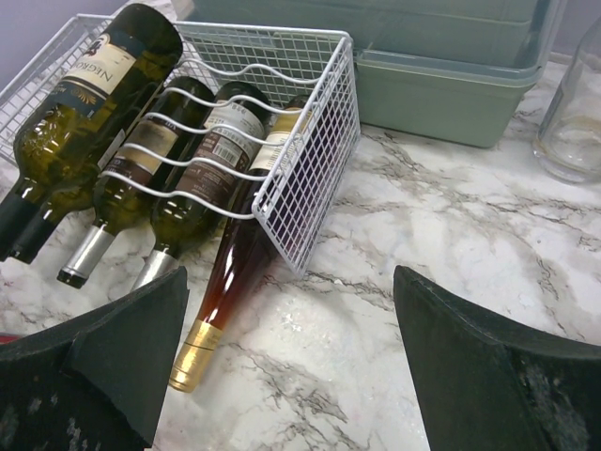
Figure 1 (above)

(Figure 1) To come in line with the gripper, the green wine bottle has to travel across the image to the right.
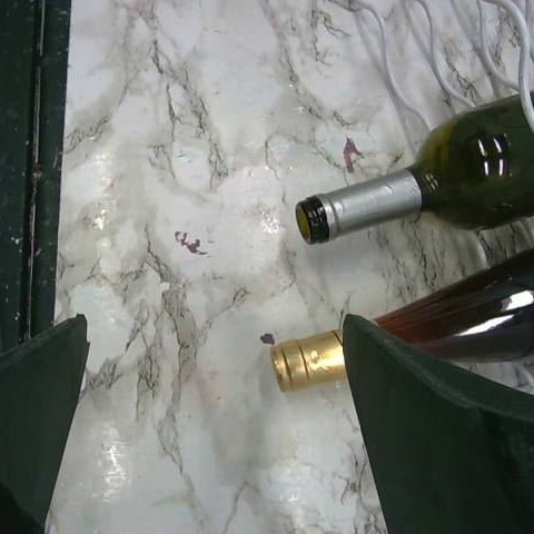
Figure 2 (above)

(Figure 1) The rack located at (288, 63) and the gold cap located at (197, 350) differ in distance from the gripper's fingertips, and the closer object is the gold cap.
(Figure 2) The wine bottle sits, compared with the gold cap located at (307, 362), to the right in the photo.
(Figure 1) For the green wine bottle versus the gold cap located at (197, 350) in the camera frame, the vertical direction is up.
